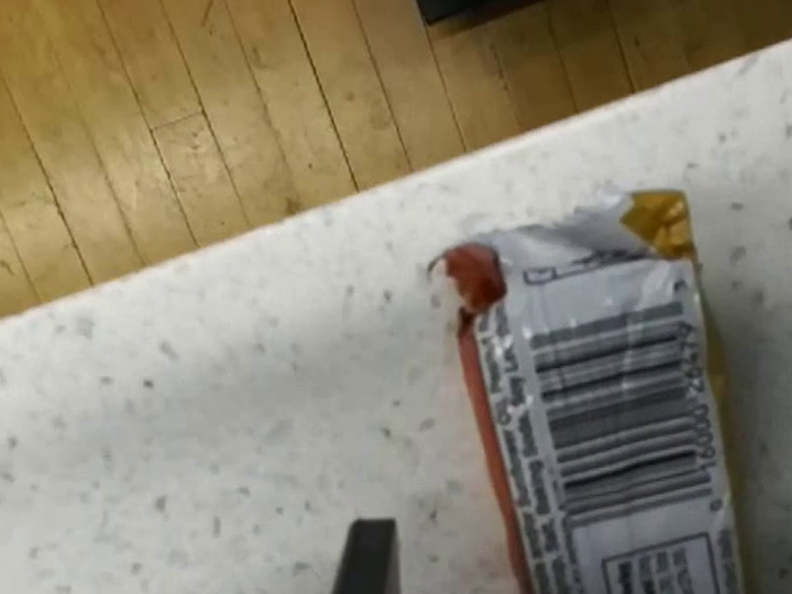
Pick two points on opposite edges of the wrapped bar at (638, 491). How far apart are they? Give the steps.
Real span ≈ 3.7 cm
Edge pixels: (503, 519), (730, 473)
Span in pixels = sqrt((730 - 503)^2 + (519 - 473)^2) = 232 px
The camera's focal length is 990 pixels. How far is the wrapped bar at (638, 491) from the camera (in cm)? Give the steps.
Depth = focal length * real span / span in pixels = 990 * 3.7 / 232 = 15.8 cm
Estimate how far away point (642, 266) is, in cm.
15.0
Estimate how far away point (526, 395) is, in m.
0.153
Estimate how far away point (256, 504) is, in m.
0.183
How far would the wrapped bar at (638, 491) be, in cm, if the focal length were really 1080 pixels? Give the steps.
Depth = focal length * real span / span in pixels = 1080 * 3.7 / 232 = 17.2 cm
